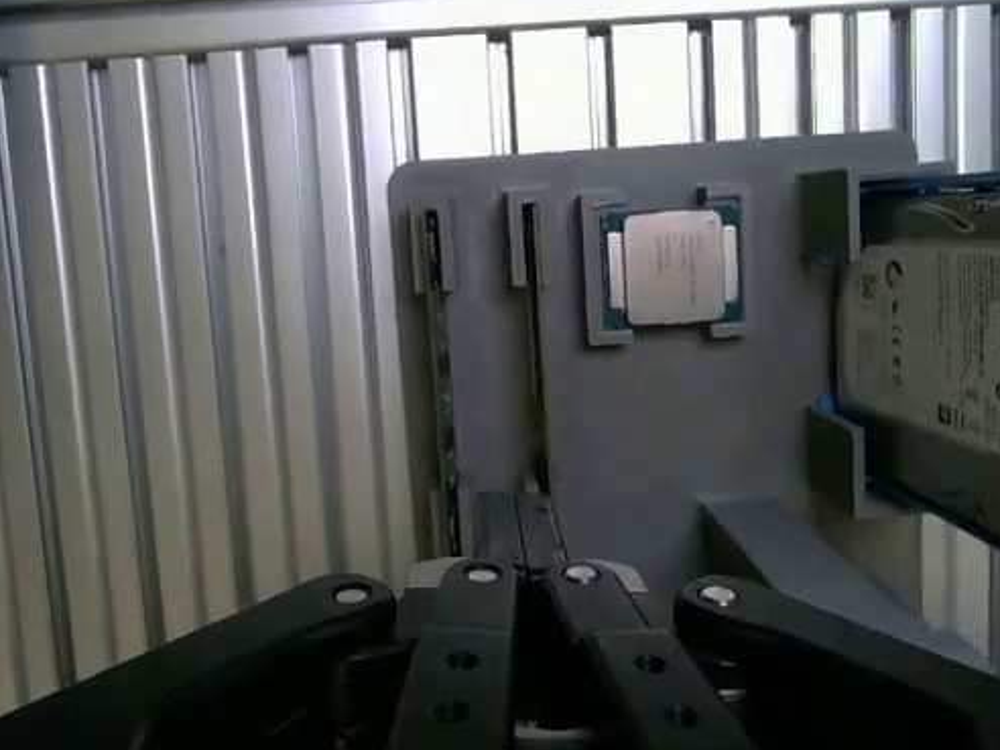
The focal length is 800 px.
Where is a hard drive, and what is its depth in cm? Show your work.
Location: (970, 307)
Opposite edges: (970, 177), (970, 527)
Size in pixels = 527 - 177 = 350 px
True size ≈ 10.5 cm
Distance = focal length * true size / size in pixels = 800 * 10.5 / 350 = 24.0 cm
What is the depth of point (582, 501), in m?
0.325
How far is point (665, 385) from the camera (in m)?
0.321
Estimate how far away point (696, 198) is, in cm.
31.3
